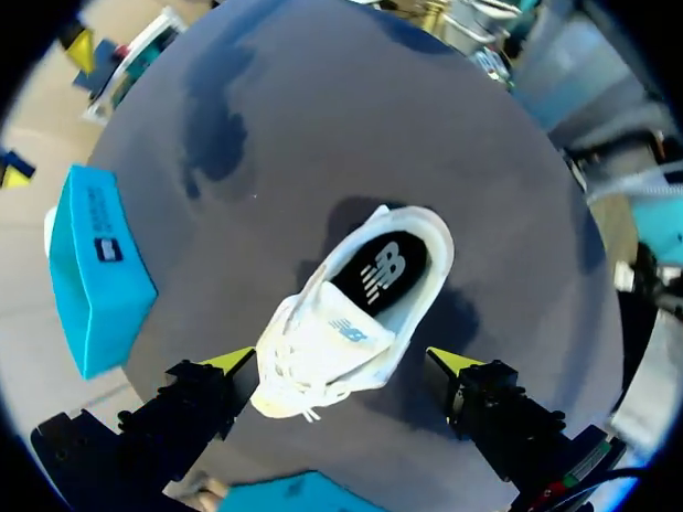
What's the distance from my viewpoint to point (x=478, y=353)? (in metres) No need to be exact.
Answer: 0.24m
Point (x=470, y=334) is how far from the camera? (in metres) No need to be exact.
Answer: 0.25m
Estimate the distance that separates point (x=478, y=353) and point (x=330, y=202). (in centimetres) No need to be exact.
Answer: 27cm
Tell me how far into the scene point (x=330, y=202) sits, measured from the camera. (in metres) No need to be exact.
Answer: 0.26m
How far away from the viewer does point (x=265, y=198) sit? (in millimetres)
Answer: 274mm
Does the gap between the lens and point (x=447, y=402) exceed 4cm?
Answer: yes
